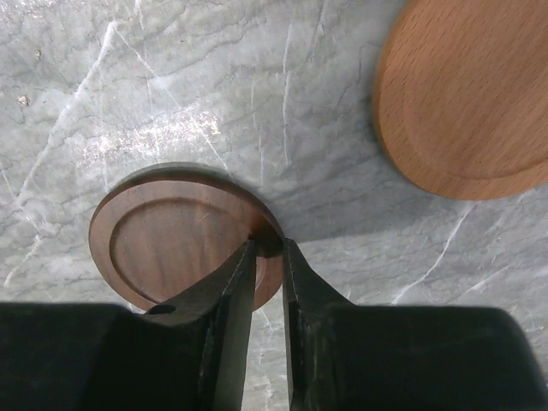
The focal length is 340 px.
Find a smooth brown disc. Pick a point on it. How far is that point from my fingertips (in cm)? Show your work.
Where the fingertips would meet: at (268, 245), depth ≈ 14.9 cm
Smooth brown disc: at (169, 224), depth ≈ 14.6 cm
Forward = object depth − fingertip depth = 14.6 − 14.9 = -0.3 cm
Right of the fingertips ≈ -4.3 cm
Down from the fingertips ≈ -0.9 cm
Distance = √(forward² + right² + down²) = √((-0.3)² + (-4.3)² + (-0.9)²) = 4.4 cm
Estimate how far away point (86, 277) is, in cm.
17.0
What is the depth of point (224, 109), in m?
0.12
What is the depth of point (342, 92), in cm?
11.8
